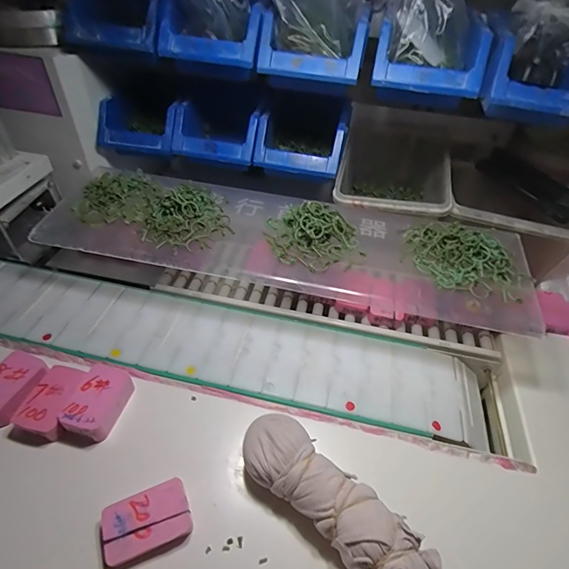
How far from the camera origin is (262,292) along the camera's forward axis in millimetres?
551

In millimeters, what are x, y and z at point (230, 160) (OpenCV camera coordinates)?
(-79, -181, 544)

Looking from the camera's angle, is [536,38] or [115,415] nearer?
[115,415]

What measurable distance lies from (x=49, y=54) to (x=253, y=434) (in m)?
0.601

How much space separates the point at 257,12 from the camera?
45.0cm

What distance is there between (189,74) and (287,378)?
17.28 inches

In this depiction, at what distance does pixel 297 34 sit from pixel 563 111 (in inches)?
12.51

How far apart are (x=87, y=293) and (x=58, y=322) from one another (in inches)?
2.28

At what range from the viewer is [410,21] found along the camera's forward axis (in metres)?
0.425

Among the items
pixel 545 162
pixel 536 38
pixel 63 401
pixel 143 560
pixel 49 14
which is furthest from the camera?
pixel 545 162

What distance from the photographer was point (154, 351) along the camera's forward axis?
1.525ft

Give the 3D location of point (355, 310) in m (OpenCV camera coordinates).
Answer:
(0.099, 0.036, 0.521)

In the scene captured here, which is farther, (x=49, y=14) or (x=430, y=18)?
(x=49, y=14)

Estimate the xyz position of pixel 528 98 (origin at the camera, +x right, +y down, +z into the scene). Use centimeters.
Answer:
(27.5, -21.0, 41.8)

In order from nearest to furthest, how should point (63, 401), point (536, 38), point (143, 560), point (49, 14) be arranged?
1. point (143, 560)
2. point (63, 401)
3. point (536, 38)
4. point (49, 14)

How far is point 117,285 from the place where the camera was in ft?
1.793

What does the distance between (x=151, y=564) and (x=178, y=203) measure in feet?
1.252

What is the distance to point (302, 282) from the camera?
0.438m

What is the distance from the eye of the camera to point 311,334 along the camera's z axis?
495 mm

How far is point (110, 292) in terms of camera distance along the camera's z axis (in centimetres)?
53.3

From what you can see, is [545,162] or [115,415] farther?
[545,162]

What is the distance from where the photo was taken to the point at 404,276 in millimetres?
587

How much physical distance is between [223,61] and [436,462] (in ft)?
1.731
